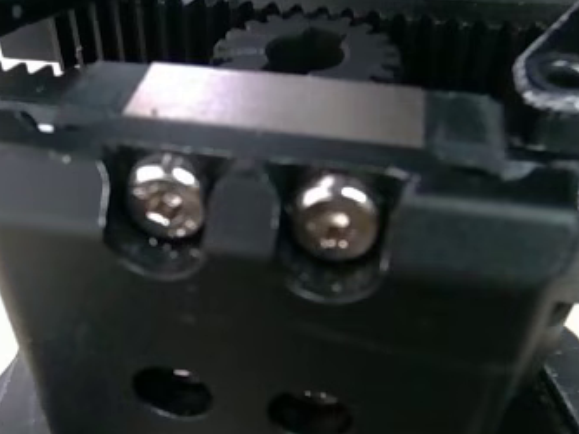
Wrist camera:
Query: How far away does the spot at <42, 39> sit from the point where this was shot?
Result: ~2.6 inches.
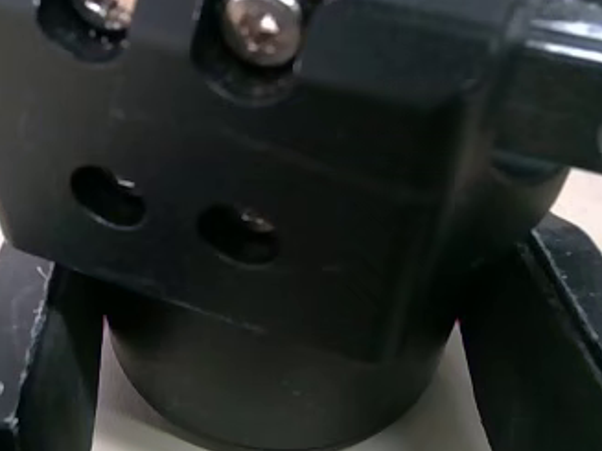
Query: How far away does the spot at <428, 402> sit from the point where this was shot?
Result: ~3.8 inches.
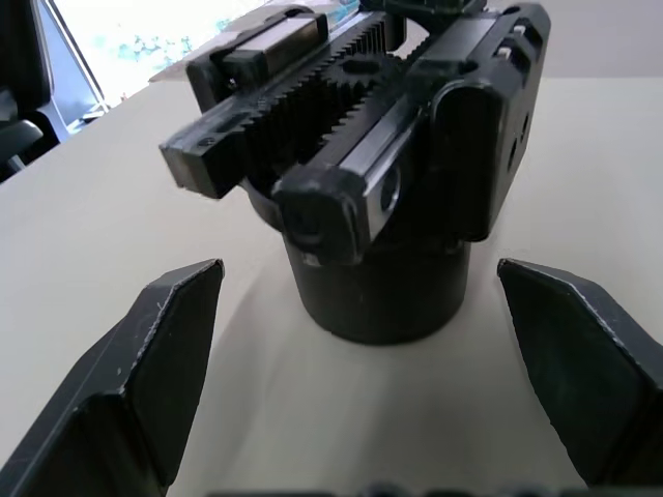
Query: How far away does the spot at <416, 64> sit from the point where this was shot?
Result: ~2.6 inches.
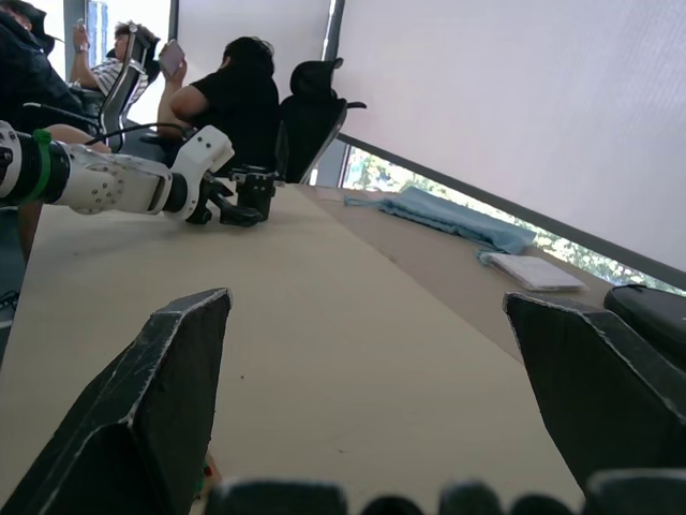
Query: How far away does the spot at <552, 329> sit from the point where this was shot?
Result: ~3.4 inches.
